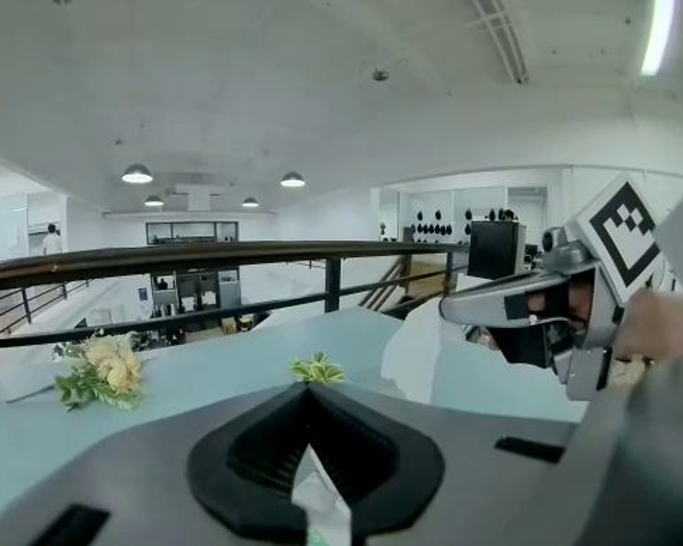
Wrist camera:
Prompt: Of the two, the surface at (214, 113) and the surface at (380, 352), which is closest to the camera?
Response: The surface at (380, 352)

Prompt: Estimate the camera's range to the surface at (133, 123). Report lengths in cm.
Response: 209 centimeters

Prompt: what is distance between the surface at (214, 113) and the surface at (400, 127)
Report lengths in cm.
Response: 319 centimeters

